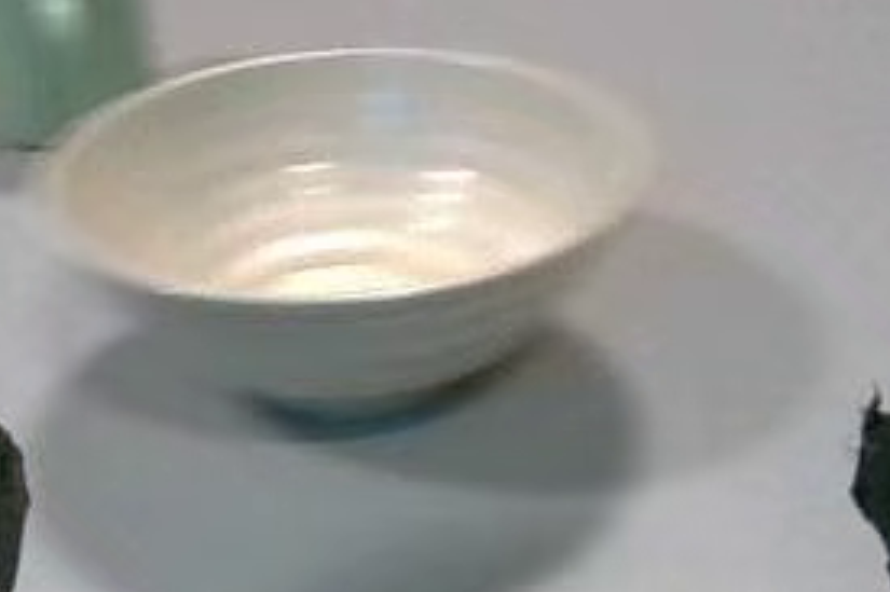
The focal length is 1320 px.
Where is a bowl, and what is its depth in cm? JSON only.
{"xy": [341, 205], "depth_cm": 39.3}
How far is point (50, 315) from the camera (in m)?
0.380
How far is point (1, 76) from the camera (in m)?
0.505
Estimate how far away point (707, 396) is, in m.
0.333
